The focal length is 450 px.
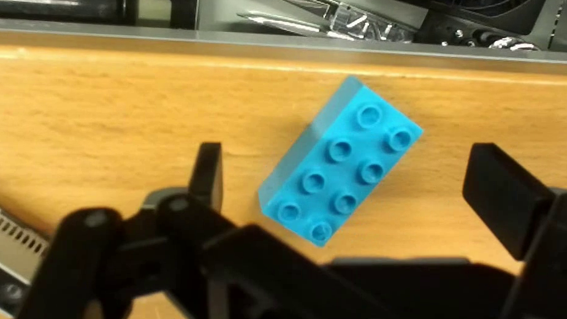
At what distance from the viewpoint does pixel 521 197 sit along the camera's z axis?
132 millimetres

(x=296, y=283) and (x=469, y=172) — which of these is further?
(x=469, y=172)

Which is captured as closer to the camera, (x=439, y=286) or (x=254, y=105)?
(x=439, y=286)

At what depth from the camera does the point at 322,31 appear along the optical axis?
32.2cm

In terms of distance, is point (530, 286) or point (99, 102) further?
point (99, 102)

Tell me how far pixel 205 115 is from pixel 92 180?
0.059 m

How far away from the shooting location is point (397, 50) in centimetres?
21.8

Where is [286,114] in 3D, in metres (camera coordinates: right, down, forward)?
(0.001, -0.020, 0.193)

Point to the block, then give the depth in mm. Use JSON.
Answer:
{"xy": [342, 168], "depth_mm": 191}

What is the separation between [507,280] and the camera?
8.9 centimetres

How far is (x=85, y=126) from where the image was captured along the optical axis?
0.604 ft

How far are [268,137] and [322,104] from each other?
0.090 feet

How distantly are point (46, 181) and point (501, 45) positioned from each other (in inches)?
11.89

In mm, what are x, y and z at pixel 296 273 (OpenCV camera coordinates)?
(2, 21, 83)

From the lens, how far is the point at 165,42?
0.192 metres

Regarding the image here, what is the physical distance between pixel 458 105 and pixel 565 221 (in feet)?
0.321

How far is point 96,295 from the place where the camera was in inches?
3.31

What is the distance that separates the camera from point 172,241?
0.108 m
